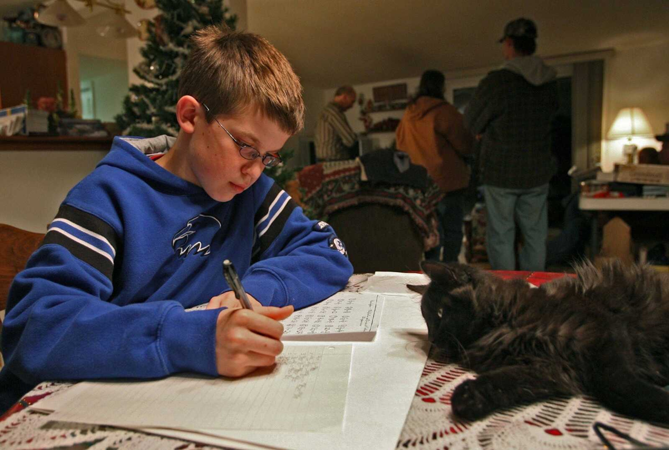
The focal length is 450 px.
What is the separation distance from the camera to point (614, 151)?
20.2ft

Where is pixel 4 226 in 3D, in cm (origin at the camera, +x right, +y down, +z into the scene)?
(-91, 0, 124)

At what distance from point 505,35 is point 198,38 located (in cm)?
237

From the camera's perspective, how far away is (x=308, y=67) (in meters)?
7.25

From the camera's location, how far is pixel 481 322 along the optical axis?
2.09 feet

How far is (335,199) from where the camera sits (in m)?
2.44

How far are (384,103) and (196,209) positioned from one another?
24.1 feet

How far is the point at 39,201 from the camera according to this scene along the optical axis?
10.2ft

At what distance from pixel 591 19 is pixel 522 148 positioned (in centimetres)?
327

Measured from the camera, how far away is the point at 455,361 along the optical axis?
646 millimetres

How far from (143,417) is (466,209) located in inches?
132

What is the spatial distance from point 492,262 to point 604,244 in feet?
2.77

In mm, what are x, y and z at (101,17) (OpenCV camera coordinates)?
(-2903, -2590, 5590)

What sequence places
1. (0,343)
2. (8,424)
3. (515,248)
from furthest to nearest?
(515,248) > (0,343) > (8,424)

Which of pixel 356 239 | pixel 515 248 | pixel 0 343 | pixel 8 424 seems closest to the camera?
pixel 8 424

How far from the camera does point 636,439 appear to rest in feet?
1.38

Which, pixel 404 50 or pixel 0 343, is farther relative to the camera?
pixel 404 50

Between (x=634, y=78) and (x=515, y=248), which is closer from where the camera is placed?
(x=515, y=248)

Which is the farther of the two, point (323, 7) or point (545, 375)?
point (323, 7)

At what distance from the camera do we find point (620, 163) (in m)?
3.88

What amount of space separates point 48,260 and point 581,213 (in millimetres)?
4265

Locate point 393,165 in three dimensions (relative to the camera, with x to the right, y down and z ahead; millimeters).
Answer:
(308, -313, 2344)

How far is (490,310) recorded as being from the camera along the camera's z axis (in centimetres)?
64
